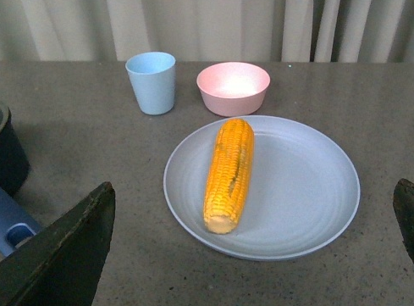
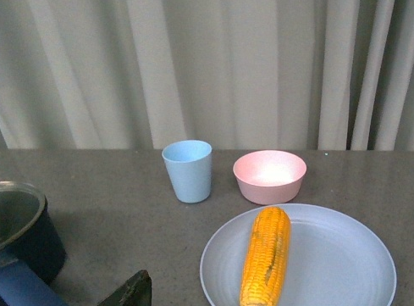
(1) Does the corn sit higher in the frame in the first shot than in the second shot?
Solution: Yes.
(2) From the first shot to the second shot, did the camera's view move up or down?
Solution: Up.
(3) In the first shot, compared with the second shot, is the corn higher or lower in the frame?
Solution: Higher.
